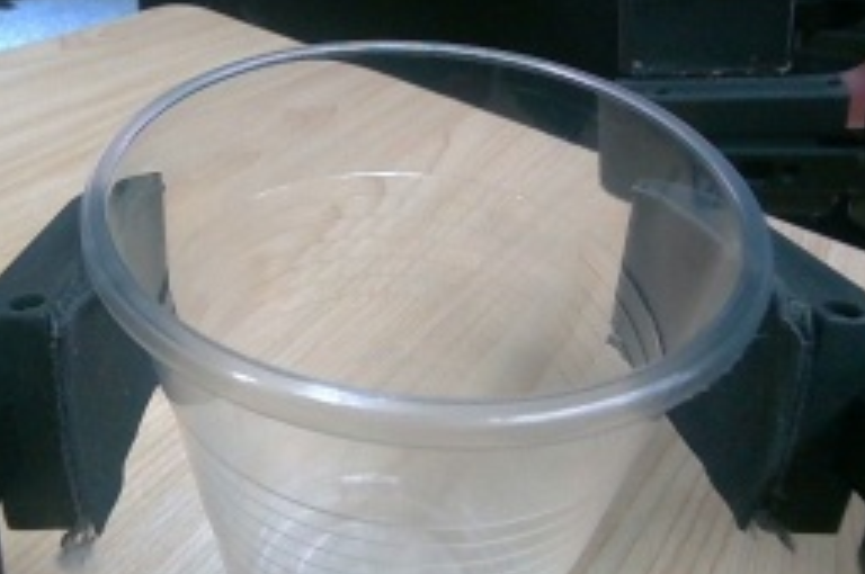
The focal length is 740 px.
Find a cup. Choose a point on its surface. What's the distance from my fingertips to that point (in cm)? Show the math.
Where the fingertips would meet: pixel (390, 255), depth ~ 11.4 cm
Cup: pixel (440, 278), depth ~ 14.8 cm
Ahead = object depth - fingertip depth = 14.8 - 11.4 = 3.4 cm
Right of the fingertips ~ 1.3 cm
Down from the fingertips ~ 0.7 cm
Distance = sqrt(ahead**2 + right**2 + down**2) = sqrt(3.4**2 + 1.3**2 + 0.7**2) = 3.7 cm
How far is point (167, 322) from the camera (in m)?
0.068
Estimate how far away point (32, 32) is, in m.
2.014
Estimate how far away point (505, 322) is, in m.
0.141
